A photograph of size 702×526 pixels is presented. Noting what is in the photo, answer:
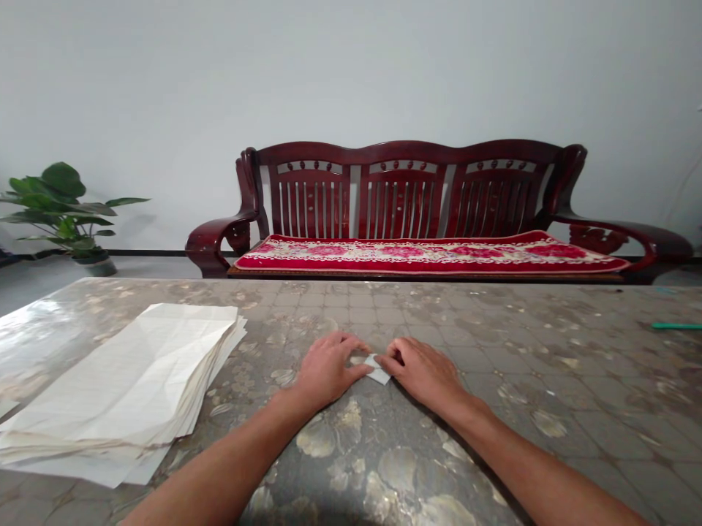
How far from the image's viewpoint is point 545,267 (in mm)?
974

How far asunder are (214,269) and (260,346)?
2.167ft

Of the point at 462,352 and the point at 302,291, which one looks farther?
the point at 302,291

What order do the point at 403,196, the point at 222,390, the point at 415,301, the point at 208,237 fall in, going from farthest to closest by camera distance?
the point at 403,196
the point at 208,237
the point at 415,301
the point at 222,390

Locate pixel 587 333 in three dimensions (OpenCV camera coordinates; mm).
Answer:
(451, 180, 475)

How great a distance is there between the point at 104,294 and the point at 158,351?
38.1cm

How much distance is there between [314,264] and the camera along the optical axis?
0.923m

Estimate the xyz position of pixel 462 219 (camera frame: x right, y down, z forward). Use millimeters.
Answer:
(626, -331, 1344)

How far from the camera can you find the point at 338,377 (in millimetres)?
311

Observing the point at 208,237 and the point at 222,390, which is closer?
the point at 222,390

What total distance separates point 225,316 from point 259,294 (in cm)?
13.5

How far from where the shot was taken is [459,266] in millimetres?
956

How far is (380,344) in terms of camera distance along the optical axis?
0.416 meters

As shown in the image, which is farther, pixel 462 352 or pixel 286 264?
pixel 286 264

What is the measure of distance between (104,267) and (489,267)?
2.239 metres

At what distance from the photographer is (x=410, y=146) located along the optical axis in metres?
1.152

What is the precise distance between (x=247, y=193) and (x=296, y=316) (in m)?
1.099

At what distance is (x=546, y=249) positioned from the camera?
1206 millimetres

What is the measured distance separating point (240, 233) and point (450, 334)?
1.051 metres

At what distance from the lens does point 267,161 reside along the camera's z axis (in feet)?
3.932

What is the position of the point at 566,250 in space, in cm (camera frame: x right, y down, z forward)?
(101.8, -7.8, 116.0)

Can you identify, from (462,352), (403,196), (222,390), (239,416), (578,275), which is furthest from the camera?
(403,196)

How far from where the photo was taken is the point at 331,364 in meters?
0.316
